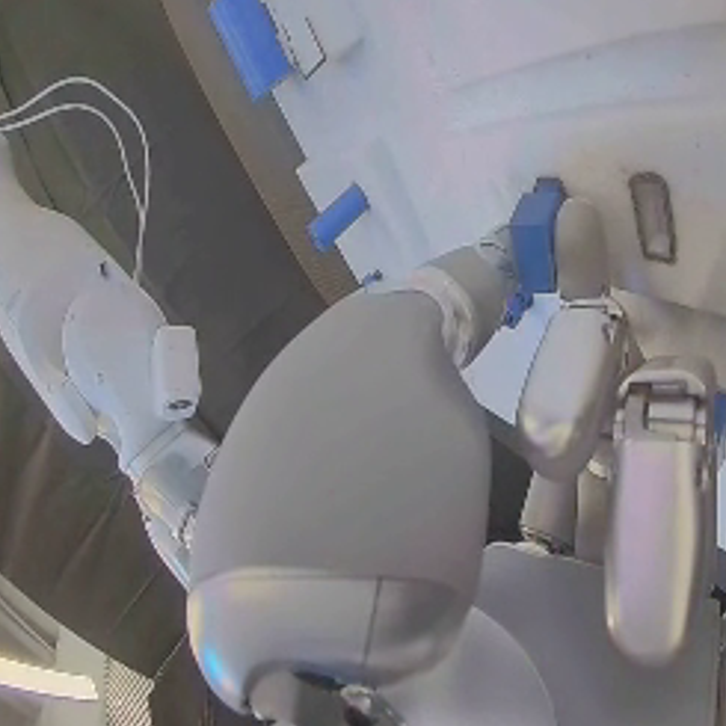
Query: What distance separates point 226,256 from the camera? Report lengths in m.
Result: Estimated at 1.114 metres.
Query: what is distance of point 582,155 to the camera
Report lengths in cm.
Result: 9.4 centimetres from the camera.
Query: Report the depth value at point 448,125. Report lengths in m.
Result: Point 448,125 sits about 0.150 metres away.
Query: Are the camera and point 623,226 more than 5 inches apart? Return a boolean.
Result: False
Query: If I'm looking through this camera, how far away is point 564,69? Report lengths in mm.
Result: 89 millimetres or so.
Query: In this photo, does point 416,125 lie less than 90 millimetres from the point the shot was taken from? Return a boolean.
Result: False
